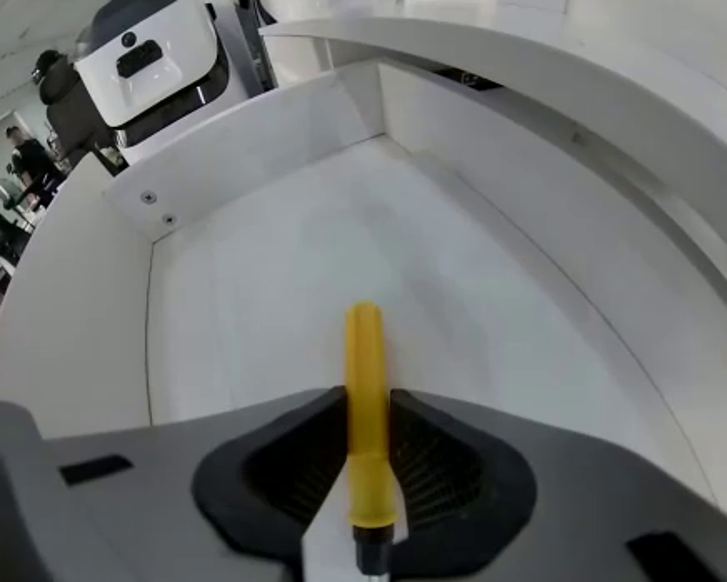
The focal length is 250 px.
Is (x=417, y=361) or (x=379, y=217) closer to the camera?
(x=417, y=361)

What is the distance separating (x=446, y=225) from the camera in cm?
16.1

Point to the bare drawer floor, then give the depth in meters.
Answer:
[322,235], 0.179 meters

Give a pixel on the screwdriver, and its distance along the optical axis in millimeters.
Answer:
(364, 401), 110 millimeters

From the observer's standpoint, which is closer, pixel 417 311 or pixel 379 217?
pixel 417 311

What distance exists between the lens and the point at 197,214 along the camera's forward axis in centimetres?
22.3

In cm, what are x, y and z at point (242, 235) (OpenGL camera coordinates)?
(-10.0, 4.4, -19.2)

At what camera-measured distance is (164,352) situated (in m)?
0.16

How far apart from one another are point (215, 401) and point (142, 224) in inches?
7.81

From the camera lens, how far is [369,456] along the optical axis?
0.342 ft

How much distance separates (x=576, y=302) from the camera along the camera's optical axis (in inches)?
4.63

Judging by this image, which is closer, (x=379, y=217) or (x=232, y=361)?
(x=232, y=361)

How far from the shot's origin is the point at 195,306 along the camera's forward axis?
174mm

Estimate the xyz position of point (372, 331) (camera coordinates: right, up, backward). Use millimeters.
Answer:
(4, -19, -120)

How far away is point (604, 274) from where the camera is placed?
0.324ft

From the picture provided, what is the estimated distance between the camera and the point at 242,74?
1.02 metres

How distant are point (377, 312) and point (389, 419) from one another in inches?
1.99

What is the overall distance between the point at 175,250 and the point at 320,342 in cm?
18.5

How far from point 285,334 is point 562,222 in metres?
0.17
